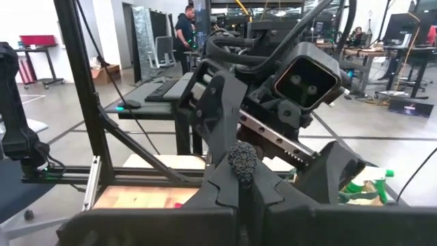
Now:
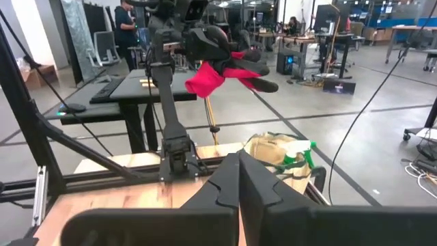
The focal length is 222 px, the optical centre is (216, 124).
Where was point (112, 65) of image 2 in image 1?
[168, 67]
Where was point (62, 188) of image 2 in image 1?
[111, 179]
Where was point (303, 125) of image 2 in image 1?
[361, 146]
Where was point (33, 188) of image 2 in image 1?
[88, 175]
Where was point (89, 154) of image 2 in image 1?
[137, 149]
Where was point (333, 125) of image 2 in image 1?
[399, 150]
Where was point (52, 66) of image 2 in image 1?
[118, 66]
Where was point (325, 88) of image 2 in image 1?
[391, 107]
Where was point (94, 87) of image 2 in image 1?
[150, 86]
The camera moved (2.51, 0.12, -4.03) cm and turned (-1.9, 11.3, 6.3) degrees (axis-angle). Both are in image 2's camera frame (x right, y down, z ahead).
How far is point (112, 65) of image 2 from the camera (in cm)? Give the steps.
In image 1: (168, 67)
Lens distortion: small
Without the rotation = (168, 67) rotated by (1.9, -11.3, -6.3) degrees = (112, 63)
Disparity in y = 63 - 65 = -2 px, too small to triangulate
Estimated depth ≈ 462.0 cm
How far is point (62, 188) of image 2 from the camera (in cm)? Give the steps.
In image 1: (111, 179)
Lens distortion: small
Without the rotation = (111, 179) rotated by (1.9, -11.3, -6.3) degrees = (60, 192)
Disparity in y = 192 - 188 = 4 px, too small to triangulate
Estimated depth ≈ 65.5 cm
